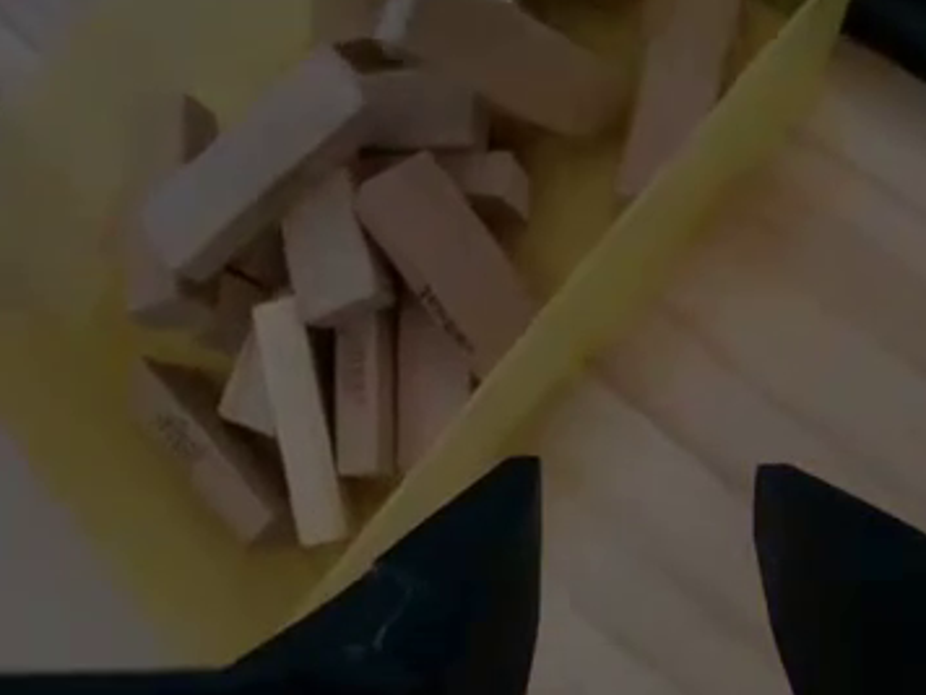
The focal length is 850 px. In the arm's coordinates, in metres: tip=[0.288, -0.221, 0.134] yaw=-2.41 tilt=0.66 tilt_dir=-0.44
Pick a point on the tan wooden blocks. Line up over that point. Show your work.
Tan wooden blocks: at (451, 264)
Spot straight below the gripper: (757, 523)
Gap right in the image ≈ -0.078 m
Gap up in the image ≈ 0.070 m
Image right, in the arm's axes = (cos(yaw), sin(yaw)) = (cos(-2.41), sin(-2.41)) = (-0.744, -0.668)
Image up, in the arm's axes = (-sin(yaw), cos(yaw)) = (0.668, -0.744)
Move = gap right × image right + gap up × image up = -0.078 × (-0.744, -0.668) + 0.070 × (0.668, -0.744) = (0.105, 0.000) m
Goal = tip + move = (0.288, -0.221) + (0.105, 0.000) = (0.393, -0.221) m
Distance to move = √(0.105² + 0.000²) = 0.105 m
Lined up before the move (within 0.02 m)? 0.105 ≥ 0.02, so no
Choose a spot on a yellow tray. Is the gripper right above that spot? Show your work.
Yellow tray: at (633, 238)
Spot straight below the gripper: (757, 523)
Gap right in the image ≈ -0.023 m
Gap up in the image ≈ 0.067 m
Image right, in the arm's axes = (cos(yaw), sin(yaw)) = (cos(-2.41), sin(-2.41)) = (-0.744, -0.668)
Image up, in the arm's axes = (-sin(yaw), cos(yaw)) = (0.668, -0.744)
Move = gap right × image right + gap up × image up = -0.023 × (-0.744, -0.668) + 0.067 × (0.668, -0.744) = (0.062, -0.034) m
Goal = tip + move = (0.288, -0.221) + (0.062, -0.034) = (0.350, -0.255) m
Distance to move = √(0.062² + (-0.034)²) = 0.071 m
Lined up (within 0.02 m)? 0.071 ≥ 0.02, so no
